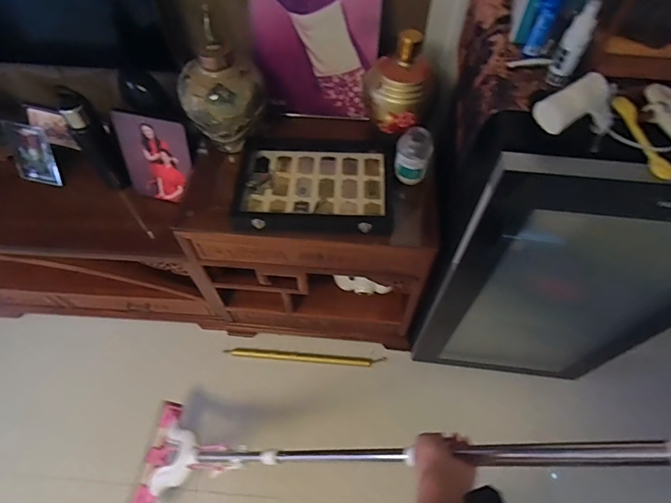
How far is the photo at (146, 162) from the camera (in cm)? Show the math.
Edges: (150, 117), (150, 196)
Physical span ≈ 20.0 cm
Span in pixels = 196 − 117 = 79 px
Focal length ≈ 430 px
Depth = focal length × physical span ÷ span in pixels = 430 × 20.0 ÷ 79 = 108.9 cm
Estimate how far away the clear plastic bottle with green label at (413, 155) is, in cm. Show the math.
Edges: (419, 126), (406, 184)
Physical span ≈ 13.3 cm
Span in pixels = √((419 − 406)² + (184 − 126)²) = 59 px
Depth = focal length × physical span ÷ span in pixels = 430 × 13.3 ÷ 59 = 96.9 cm
